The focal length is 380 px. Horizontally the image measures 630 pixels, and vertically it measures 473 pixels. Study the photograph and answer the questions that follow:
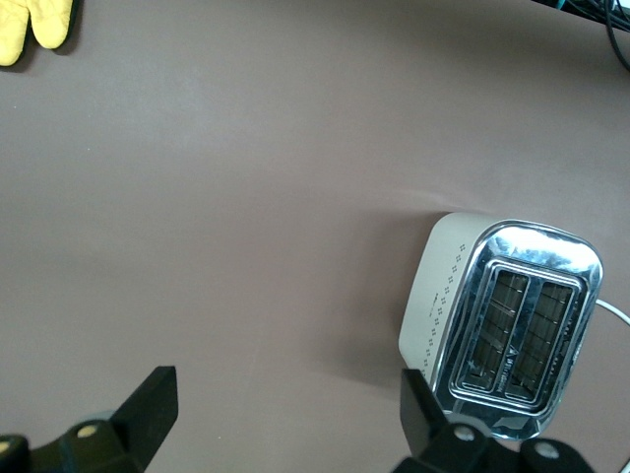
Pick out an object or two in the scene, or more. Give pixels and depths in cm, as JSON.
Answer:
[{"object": "toaster", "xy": [507, 325], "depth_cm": 42.4}]

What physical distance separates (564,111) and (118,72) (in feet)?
2.167

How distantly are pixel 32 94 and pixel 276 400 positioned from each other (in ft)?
1.921

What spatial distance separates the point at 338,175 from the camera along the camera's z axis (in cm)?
57.1

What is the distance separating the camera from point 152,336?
59.3 centimetres

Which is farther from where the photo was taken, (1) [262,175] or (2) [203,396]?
(2) [203,396]

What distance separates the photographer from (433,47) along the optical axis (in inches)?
21.70

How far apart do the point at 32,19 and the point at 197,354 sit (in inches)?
20.72

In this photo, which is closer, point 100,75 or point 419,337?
point 419,337

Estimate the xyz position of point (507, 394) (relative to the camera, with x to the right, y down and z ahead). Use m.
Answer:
(0.219, 0.180, 0.435)

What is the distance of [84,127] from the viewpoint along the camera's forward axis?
552mm

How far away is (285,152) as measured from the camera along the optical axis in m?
0.564

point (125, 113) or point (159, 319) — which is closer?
point (125, 113)

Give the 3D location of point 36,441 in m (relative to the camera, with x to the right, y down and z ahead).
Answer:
(-0.452, 0.328, 0.609)

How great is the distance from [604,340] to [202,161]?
2.293ft

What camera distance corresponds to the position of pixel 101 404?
605 millimetres

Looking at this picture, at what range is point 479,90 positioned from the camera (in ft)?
1.839

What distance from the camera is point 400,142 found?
567mm
